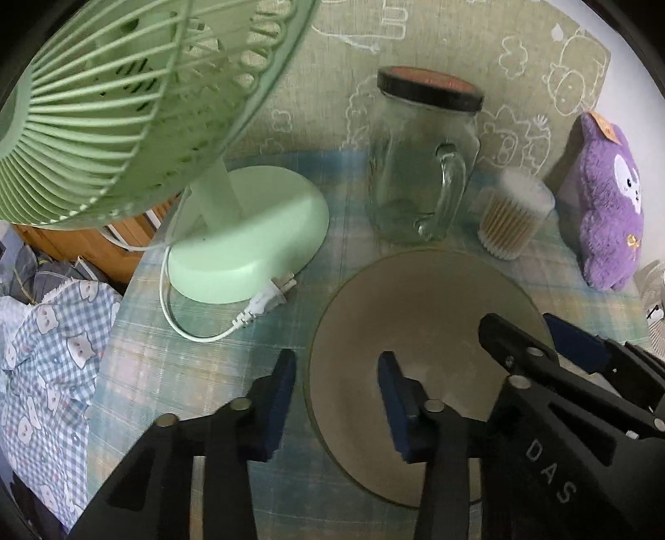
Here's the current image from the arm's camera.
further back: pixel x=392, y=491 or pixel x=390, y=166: Pixel x=390, y=166.
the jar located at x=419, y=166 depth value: 5 inches.
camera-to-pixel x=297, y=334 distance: 7 inches.
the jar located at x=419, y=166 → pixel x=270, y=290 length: 5 inches.
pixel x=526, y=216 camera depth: 6 inches.
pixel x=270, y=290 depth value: 7 inches.
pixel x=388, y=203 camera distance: 7 inches.
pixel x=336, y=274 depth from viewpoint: 8 inches.
